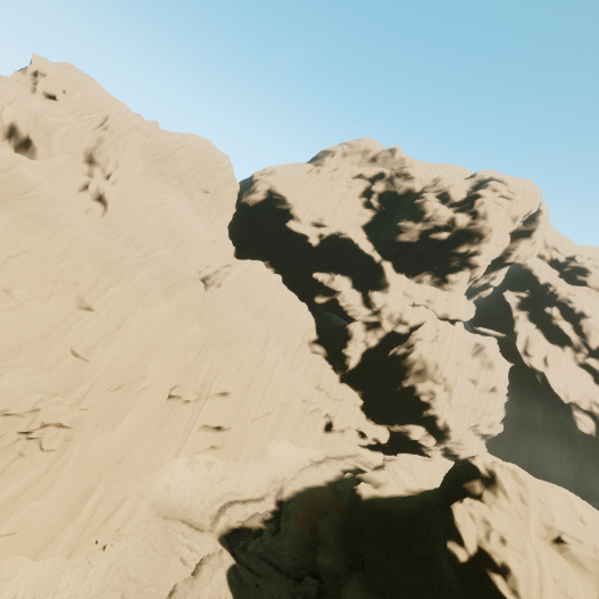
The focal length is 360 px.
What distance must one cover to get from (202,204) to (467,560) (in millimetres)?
44386

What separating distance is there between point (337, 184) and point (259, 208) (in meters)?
12.4

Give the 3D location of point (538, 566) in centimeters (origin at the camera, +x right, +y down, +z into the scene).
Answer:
(917, 1025, 1462)

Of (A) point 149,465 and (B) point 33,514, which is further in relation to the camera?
(A) point 149,465

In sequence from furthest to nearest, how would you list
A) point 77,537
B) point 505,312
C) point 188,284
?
point 505,312 → point 188,284 → point 77,537

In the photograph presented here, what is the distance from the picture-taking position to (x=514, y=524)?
1611cm

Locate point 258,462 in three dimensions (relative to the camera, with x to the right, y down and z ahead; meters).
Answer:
(-3.42, 13.36, 30.31)

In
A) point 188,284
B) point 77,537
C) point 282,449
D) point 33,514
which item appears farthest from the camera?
point 282,449

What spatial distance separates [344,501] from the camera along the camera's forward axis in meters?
28.2

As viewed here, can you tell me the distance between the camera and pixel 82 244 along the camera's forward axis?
21.8 meters

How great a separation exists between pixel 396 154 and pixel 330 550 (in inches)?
2141

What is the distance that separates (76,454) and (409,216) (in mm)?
43157

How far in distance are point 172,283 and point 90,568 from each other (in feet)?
54.1

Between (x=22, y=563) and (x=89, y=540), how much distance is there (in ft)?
8.76

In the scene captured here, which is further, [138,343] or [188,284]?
[188,284]

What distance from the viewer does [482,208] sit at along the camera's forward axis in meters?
44.6

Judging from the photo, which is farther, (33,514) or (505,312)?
(505,312)

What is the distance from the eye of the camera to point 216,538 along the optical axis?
21.1 meters

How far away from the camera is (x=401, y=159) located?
5801 cm

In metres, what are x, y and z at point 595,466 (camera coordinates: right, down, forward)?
(34.30, 19.34, 44.06)

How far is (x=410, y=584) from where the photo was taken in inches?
755

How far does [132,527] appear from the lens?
18.6 m

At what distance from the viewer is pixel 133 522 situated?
61.8ft
